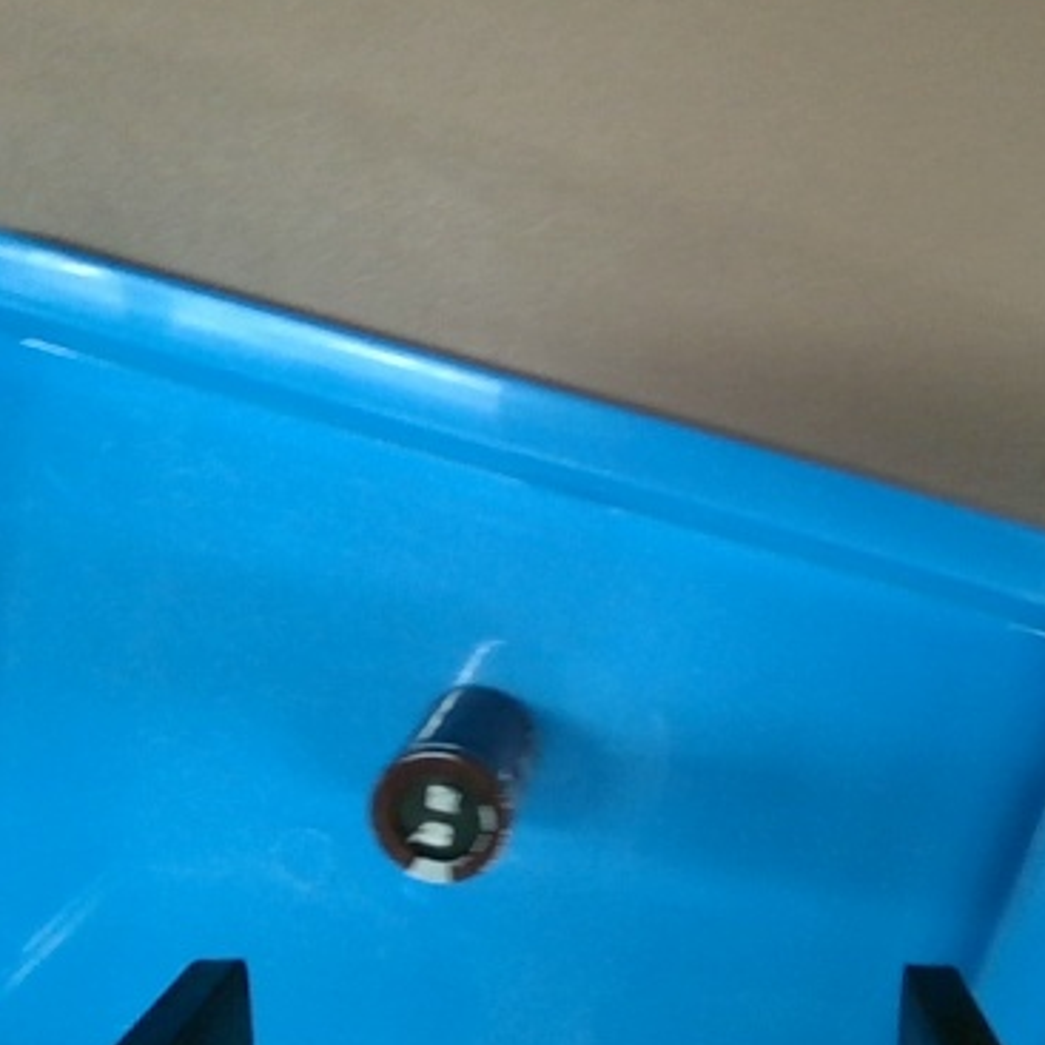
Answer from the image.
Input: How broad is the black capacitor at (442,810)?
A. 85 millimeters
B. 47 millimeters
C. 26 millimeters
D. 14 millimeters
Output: C
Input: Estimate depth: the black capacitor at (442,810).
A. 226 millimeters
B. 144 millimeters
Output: A
